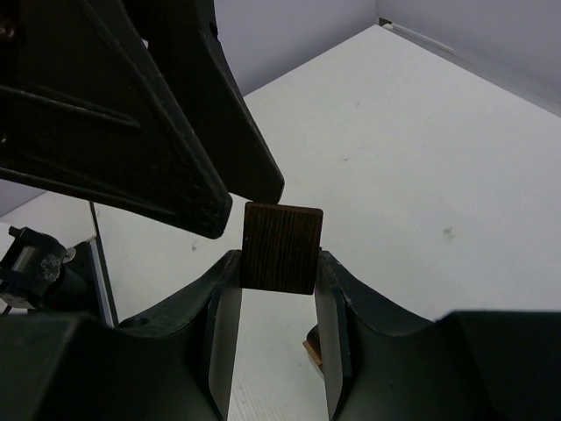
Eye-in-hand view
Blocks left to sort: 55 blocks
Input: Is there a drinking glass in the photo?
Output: No, there is no drinking glass in view.
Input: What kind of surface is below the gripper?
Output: It is a plain, flat, pale surface with a few faint marks.
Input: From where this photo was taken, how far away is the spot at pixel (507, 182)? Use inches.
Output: about 18.2 inches
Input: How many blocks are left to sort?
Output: 55 blocks
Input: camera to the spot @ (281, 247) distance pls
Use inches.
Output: about 5.2 inches
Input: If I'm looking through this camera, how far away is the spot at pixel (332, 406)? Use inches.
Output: about 3.8 inches
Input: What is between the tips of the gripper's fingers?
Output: A small brown block
